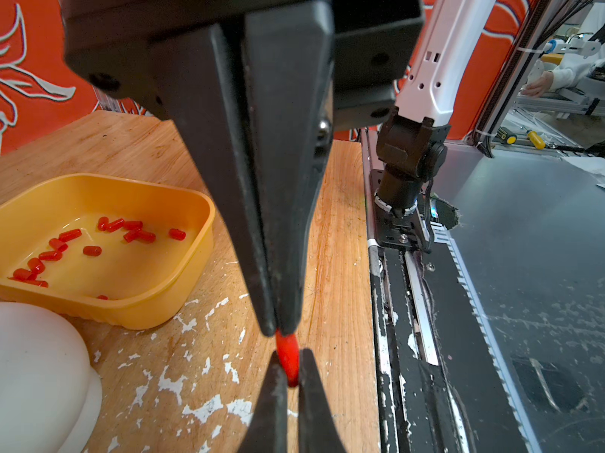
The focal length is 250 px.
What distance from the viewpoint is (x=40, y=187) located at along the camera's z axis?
1.014 ft

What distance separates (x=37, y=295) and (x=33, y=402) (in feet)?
0.38

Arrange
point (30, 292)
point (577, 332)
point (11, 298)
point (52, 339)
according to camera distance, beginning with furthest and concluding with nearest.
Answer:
point (577, 332), point (11, 298), point (30, 292), point (52, 339)

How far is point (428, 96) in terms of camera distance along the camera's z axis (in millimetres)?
312

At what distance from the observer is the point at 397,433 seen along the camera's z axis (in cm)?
22.2

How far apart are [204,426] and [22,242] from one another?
308 millimetres

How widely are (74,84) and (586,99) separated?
159.5 centimetres

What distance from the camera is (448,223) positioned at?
429 mm

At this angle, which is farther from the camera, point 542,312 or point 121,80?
point 542,312

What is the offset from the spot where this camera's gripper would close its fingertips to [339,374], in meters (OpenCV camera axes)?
(0.039, 0.085, 0.153)

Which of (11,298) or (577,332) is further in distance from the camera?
(577,332)

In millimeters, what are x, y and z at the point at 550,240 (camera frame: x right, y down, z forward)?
(387, 20, 416)

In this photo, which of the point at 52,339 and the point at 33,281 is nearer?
the point at 52,339

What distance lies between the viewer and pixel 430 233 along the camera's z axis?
1.274 feet

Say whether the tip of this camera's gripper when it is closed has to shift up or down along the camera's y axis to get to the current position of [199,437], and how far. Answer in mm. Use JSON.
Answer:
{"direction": "down", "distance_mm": 111}

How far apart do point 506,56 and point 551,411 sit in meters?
0.60

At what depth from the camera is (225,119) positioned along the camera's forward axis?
6.3cm

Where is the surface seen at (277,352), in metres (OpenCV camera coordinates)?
(-0.008, 0.040, 0.087)

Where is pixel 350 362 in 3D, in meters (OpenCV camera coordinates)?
(0.047, 0.126, 0.258)

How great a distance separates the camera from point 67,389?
0.543 ft

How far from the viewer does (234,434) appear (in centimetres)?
20.9

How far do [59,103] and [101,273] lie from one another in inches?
22.46

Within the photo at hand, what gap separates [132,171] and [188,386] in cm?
39.9

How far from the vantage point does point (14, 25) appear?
0.49 m

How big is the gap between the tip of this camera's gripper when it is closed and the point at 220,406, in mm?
172

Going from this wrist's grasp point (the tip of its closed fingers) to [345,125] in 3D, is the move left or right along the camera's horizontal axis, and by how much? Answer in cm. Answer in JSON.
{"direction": "right", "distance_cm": 2.3}

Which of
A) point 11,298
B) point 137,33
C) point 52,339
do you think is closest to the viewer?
point 137,33
